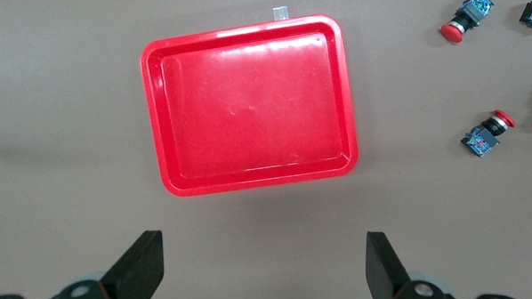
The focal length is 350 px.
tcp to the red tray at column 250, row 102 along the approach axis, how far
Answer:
About 43.1 centimeters.
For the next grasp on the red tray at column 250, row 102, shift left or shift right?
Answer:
Left.
